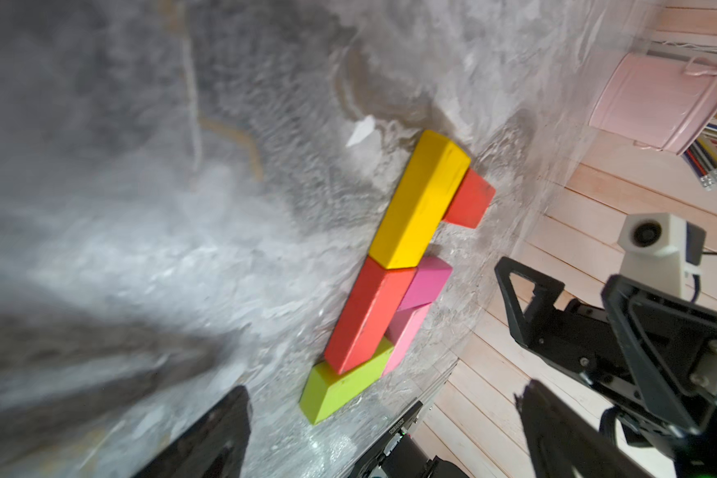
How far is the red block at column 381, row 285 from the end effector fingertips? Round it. 2 inches.
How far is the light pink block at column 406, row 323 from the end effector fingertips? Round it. 4 inches.
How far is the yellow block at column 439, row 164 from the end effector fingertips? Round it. 3 inches.
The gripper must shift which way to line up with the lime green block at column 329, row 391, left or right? Left.
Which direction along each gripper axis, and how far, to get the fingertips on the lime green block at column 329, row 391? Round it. 1 inch left, 2 inches down and 1 inch forward.
